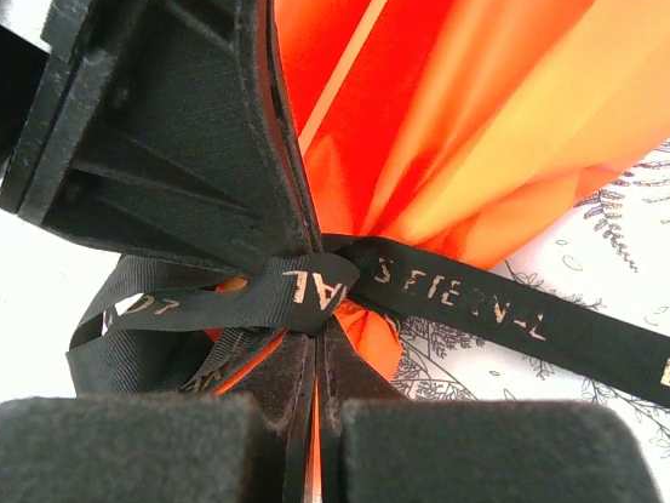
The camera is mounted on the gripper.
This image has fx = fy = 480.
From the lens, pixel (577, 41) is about 146 mm away.
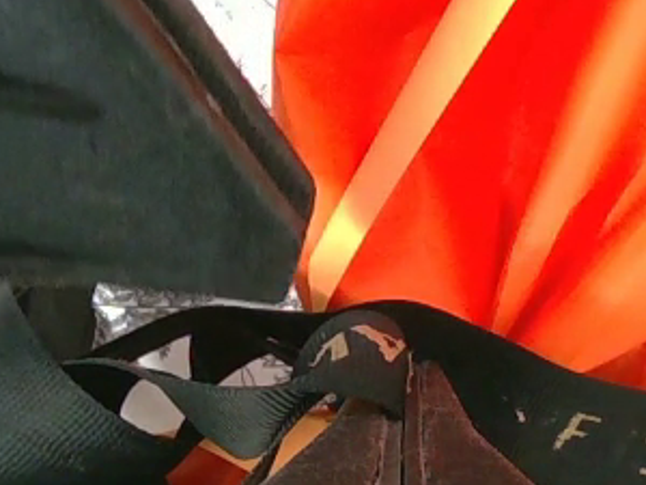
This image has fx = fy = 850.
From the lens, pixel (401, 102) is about 146 mm away.
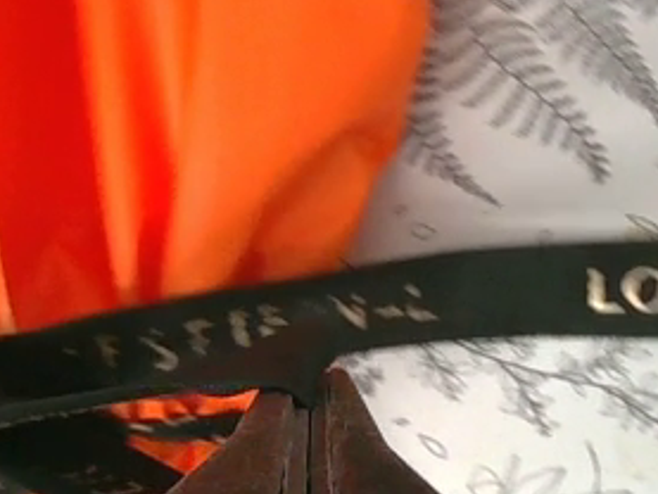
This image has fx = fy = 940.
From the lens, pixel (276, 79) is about 226 mm away.
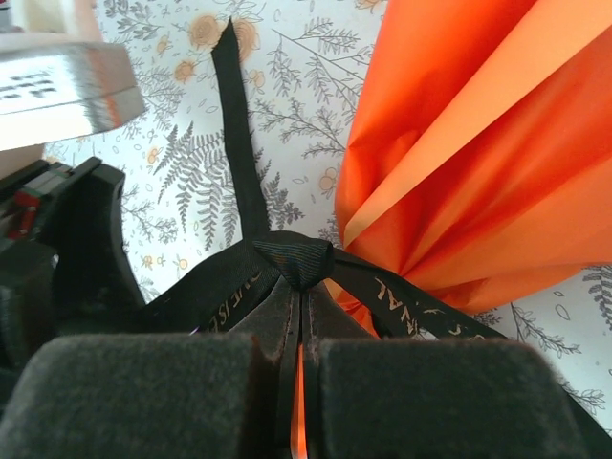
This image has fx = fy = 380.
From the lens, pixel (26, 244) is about 111 mm away.
